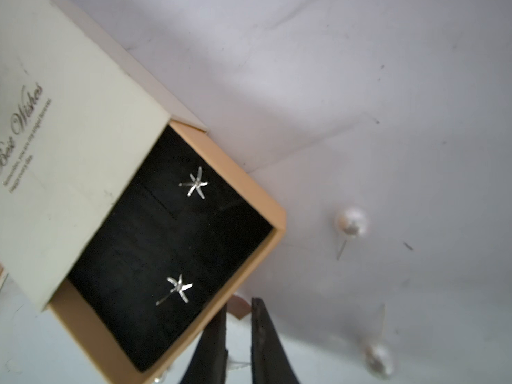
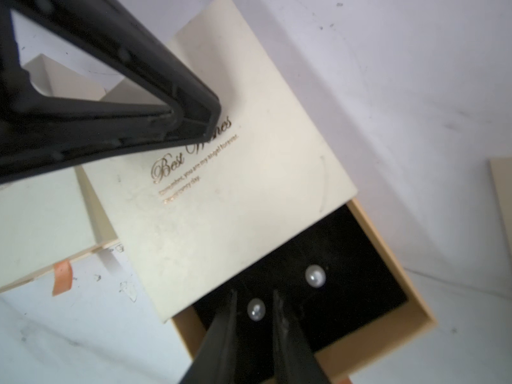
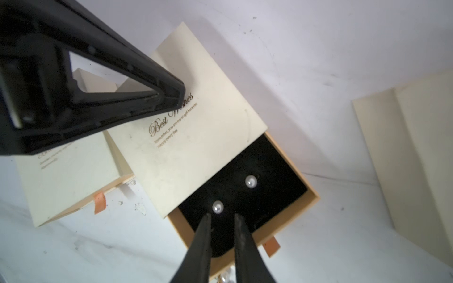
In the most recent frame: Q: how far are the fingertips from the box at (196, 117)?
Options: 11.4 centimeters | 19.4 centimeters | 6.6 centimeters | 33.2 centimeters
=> 6.6 centimeters
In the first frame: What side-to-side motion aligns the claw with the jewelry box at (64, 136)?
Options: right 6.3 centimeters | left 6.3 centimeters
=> left 6.3 centimeters
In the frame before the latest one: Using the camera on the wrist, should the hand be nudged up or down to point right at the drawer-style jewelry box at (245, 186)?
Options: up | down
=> up
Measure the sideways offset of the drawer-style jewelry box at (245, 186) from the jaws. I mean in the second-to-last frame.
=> Left 0.4 centimeters
